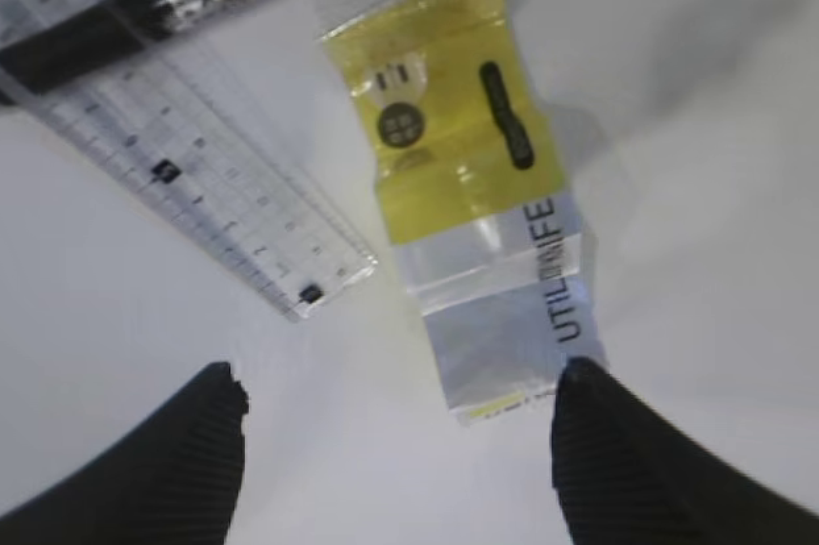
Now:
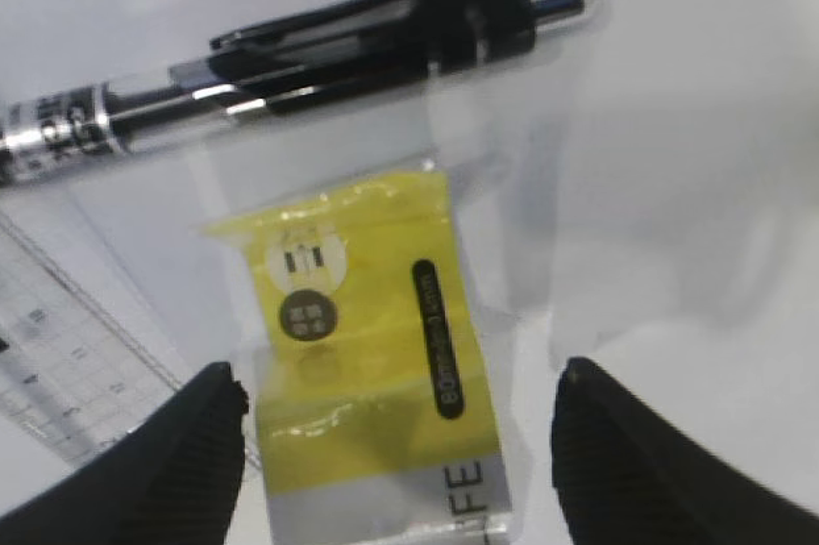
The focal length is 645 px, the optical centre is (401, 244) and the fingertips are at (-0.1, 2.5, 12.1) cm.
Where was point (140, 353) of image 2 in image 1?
[277, 168]
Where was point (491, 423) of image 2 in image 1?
[558, 168]
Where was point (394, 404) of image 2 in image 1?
[479, 168]
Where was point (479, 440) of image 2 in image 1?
[549, 182]
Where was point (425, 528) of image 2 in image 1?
[514, 253]
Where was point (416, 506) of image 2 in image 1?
[505, 238]
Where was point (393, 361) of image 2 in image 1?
[473, 141]
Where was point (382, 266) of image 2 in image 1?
[455, 73]
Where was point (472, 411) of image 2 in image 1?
[540, 161]
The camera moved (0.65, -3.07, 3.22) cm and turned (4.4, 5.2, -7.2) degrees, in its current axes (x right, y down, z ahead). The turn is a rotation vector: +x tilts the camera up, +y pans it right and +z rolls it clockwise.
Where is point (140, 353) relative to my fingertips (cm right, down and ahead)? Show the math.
In image 1: (277, 168)
Lens distortion: small
With the camera's turn undone = (277, 168) rotated by (-4.4, -5.2, 7.2) degrees = (224, 198)
Disparity in y = 198 - 353 = -155 px
Pixels from centre = 198 - 244 = -46 px
Depth = (focal length · move down - pixels from centre · move ahead) / disparity = (645 · (-3.07) - (-46) · 3.22) / (-155) = (-1980.15 - (-148.12)) / (-155) = -1832.03 / (-155) = 11.8 cm
Right of the camera = (x - centre x) · depth / focal length = (140 - 401) · 11.8 / 645 = -4.8 cm
Down from the camera = (y - centre y) · depth / focal length = (353 - 244) · 11.8 / 645 = 2.0 cm
Offset = (right, down, depth) - fingertips = (-4.8, 2.0, 11.8) - (-0.1, 2.5, 12.1) = (-4.7, -0.5, -0.3) cm
Between the fingers? maybe
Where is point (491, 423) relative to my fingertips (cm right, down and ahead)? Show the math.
In image 1: (558, 168)
Lens distortion: small
With the camera's turn undone = (558, 168) rotated by (-4.4, -5.2, 7.2) degrees = (502, 235)
Disparity in y = 235 - 423 = -188 px
Pixels from centre = 235 - 244 = -9 px
Depth = (focal length · move down - pixels from centre · move ahead) / disparity = (645 · (-3.07) - (-9) · 3.22) / (-188) = (-1980.15 - (-28.98)) / (-188) = -1951.17 / (-188) = 10.4 cm
Right of the camera = (x - centre x) · depth / focal length = (491 - 401) · 10.4 / 645 = 1.5 cm
Down from the camera = (y - centre y) · depth / focal length = (423 - 244) · 10.4 / 645 = 2.9 cm
Offset = (right, down, depth) - fingertips = (1.5, 2.9, 10.4) - (-0.1, 2.5, 12.1) = (1.6, 0.4, -1.7) cm
Between the fingers? yes
